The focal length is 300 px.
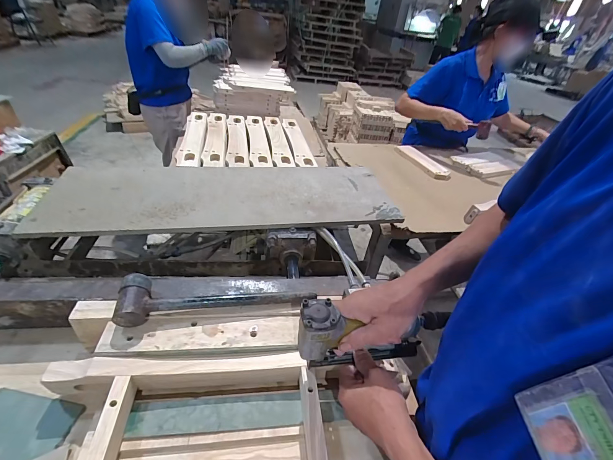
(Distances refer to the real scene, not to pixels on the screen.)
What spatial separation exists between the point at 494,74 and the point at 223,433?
1691 millimetres

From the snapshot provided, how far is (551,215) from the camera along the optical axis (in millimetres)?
242

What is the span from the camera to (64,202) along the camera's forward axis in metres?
0.675

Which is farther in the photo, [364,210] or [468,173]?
[468,173]

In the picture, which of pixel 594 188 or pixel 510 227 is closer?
pixel 594 188

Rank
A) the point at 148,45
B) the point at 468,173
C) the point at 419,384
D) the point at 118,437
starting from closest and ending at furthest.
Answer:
the point at 118,437 < the point at 419,384 < the point at 468,173 < the point at 148,45

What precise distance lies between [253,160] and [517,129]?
4.635ft

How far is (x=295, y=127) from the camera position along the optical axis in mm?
1265

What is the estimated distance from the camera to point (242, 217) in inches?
26.93

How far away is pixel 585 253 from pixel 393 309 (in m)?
0.212

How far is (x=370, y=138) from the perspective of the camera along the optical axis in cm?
245.0

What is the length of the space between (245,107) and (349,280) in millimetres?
1154

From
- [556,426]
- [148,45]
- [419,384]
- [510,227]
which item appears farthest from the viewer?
[148,45]

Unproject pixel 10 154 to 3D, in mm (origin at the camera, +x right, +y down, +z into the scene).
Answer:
(-1582, -402, 1625)

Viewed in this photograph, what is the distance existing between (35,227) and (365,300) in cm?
66.0

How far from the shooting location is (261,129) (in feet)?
3.969

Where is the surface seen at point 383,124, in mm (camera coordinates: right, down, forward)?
(599, -824, 2373)

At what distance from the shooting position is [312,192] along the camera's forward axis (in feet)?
2.637

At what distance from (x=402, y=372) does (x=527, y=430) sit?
0.352m

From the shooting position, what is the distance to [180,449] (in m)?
0.417

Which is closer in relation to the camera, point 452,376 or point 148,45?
point 452,376

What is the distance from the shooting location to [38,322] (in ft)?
1.781

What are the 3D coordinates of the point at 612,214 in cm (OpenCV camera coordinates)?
(19.8, -1.0, 19.7)
